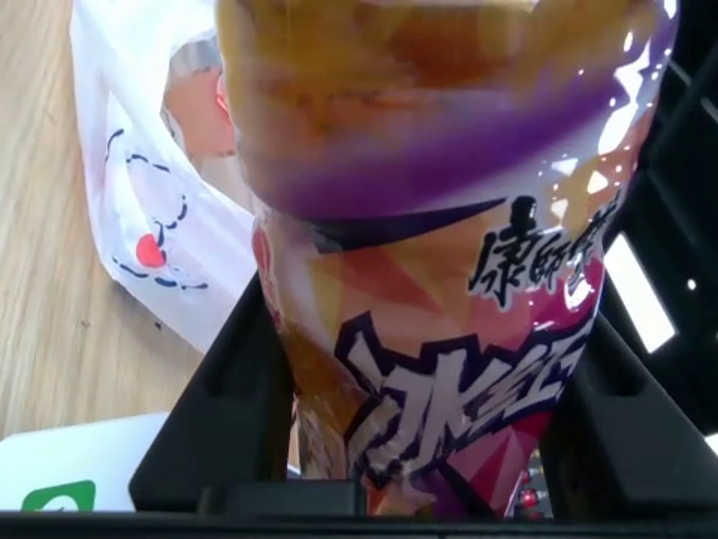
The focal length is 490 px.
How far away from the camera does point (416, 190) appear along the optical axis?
6.0 cm

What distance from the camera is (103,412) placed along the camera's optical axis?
18.8 centimetres

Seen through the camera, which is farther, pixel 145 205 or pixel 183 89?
pixel 183 89

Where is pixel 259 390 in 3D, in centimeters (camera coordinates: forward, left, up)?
(8.1, 1.7, -2.0)

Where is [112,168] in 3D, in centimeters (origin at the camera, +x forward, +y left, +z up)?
(20.6, 10.3, 4.2)

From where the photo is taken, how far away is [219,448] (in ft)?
0.233

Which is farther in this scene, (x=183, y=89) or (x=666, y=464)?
(x=183, y=89)

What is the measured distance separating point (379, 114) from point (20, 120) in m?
0.183

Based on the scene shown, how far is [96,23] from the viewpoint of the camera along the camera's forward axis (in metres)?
0.172

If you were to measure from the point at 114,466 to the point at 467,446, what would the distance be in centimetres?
9.4

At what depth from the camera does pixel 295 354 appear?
83mm

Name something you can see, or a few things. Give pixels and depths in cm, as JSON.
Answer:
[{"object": "scanner box", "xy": [59, 472], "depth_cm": 12.3}, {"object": "tea bottle", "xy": [449, 285], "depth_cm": 6.6}]

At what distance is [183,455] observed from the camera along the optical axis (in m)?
0.070

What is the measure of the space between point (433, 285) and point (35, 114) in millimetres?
195

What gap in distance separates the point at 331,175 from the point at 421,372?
0.031 metres

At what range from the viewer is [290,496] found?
0.062 meters

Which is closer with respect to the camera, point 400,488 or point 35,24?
point 400,488

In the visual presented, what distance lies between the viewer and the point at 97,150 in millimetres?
210
